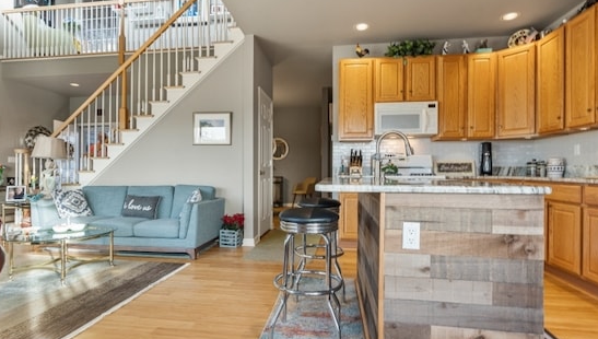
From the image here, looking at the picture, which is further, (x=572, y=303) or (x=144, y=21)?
(x=144, y=21)

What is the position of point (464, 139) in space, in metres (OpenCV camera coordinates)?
(2.13, -0.39, 4.34)

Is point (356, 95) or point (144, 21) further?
point (144, 21)

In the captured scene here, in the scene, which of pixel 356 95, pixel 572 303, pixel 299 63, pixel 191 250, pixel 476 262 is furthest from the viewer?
pixel 299 63

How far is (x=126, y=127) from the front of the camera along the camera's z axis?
4.77 m

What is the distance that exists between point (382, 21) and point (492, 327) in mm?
3423

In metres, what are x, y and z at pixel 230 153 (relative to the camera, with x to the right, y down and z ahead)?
(-0.96, -0.22, 4.55)

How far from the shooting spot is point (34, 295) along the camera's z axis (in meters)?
2.58

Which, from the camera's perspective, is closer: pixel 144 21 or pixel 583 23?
pixel 583 23

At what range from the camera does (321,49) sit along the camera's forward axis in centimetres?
492

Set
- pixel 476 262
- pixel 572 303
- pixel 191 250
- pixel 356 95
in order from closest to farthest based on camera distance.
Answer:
pixel 476 262, pixel 572 303, pixel 191 250, pixel 356 95

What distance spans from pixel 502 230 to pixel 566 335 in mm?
1242

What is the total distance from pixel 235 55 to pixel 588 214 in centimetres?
414

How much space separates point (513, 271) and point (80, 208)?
4510mm

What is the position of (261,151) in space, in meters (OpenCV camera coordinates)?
(-0.57, -0.27, 4.95)

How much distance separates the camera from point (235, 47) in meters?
4.51

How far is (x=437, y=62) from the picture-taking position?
166 inches

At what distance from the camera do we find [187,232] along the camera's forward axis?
147 inches

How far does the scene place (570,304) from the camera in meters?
2.58

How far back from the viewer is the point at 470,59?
4.16 metres

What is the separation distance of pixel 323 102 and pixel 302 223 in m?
6.07

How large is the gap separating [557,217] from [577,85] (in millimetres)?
1232

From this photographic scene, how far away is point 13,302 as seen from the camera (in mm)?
2442
